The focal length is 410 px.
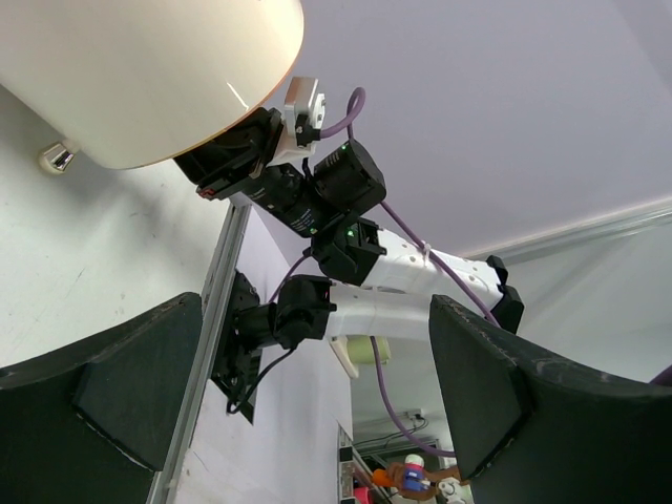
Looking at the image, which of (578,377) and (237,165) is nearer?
(578,377)

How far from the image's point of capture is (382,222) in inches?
33.25

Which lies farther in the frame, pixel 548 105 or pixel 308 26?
pixel 548 105

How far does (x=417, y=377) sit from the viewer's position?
2105 millimetres

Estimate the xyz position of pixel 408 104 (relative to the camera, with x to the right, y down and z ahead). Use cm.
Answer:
(13.7, -25.7, 69.5)

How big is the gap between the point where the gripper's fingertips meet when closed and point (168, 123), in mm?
226

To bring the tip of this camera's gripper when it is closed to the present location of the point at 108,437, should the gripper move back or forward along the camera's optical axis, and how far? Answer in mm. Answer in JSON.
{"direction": "back", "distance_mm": 61}

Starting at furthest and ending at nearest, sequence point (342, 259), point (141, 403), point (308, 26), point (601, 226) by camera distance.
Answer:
1. point (601, 226)
2. point (308, 26)
3. point (342, 259)
4. point (141, 403)

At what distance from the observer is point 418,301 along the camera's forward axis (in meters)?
0.582

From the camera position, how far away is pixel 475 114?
2.318ft

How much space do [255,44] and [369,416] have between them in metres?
2.381

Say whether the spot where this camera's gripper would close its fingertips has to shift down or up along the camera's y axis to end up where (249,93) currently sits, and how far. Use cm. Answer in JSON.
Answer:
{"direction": "up", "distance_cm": 14.0}

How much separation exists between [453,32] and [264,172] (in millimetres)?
426

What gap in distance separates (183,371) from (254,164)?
0.284m

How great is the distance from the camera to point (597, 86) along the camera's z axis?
2.213 feet

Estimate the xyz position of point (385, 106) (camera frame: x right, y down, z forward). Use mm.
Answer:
(98, -254, 698)

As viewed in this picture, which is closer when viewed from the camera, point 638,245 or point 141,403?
point 141,403

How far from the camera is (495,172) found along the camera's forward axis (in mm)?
780

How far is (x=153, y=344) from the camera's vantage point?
4.31 inches

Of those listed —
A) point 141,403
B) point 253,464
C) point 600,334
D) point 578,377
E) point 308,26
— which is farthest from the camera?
point 600,334

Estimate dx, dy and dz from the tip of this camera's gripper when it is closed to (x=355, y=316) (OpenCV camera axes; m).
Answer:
(0.042, 0.065, 0.409)

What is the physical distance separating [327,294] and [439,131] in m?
0.372

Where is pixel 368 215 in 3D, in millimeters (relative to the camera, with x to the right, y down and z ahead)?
(81, -82, 837)

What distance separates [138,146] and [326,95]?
1.420 ft

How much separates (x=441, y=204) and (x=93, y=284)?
0.644m

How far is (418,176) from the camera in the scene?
78.7cm

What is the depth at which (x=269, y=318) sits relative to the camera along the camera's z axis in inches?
22.94
